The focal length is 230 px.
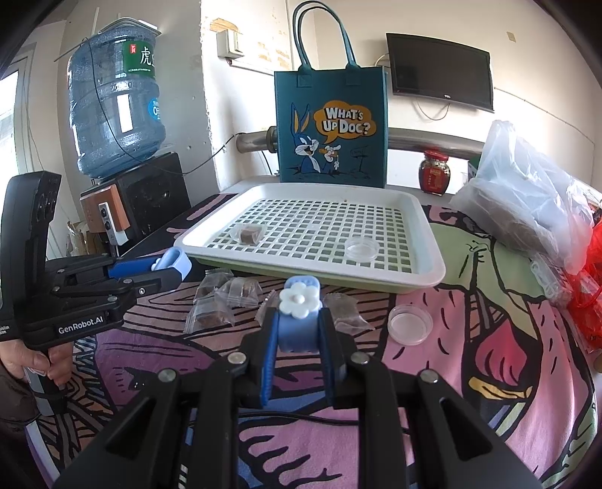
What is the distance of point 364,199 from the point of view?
1.290 feet

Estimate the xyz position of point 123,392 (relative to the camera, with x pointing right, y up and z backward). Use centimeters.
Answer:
(-15.1, -12.0, -12.9)

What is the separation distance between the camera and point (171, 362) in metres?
0.16

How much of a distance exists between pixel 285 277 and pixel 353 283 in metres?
0.07

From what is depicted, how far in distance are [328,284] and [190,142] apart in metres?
0.56

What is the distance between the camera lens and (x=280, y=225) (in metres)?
0.35

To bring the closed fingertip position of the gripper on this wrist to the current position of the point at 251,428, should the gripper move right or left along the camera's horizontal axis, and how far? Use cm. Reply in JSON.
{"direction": "left", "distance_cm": 3.2}

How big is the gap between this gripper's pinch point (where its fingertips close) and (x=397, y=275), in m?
0.11

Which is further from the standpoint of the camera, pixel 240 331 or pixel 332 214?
pixel 332 214

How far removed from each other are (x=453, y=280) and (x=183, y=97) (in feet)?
2.34

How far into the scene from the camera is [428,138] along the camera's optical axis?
0.46m

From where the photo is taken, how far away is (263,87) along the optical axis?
68.0 cm

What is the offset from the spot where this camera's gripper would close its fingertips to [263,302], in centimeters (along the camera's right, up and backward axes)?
(-3.2, -0.7, -7.7)

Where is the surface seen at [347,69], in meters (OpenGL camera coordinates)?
(0.107, 0.401, -0.376)

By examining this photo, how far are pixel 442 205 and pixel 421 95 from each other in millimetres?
1193

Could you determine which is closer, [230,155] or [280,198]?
[280,198]

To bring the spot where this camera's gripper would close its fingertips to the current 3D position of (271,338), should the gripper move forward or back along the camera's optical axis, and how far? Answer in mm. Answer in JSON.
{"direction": "back", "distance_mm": 37}

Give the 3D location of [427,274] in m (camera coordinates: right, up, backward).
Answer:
(0.118, -0.019, -0.187)

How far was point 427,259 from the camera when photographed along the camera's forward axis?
0.709 ft

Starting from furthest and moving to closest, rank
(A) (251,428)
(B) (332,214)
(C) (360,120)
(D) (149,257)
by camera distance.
(C) (360,120) > (B) (332,214) > (D) (149,257) > (A) (251,428)

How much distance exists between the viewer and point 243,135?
620mm

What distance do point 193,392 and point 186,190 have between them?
676mm

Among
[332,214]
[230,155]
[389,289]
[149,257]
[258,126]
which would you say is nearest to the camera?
[149,257]

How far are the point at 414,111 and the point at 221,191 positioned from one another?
1.37 meters

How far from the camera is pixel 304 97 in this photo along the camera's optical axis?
1.452ft

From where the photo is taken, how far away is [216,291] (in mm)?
202

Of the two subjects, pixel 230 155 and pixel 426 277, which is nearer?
pixel 426 277
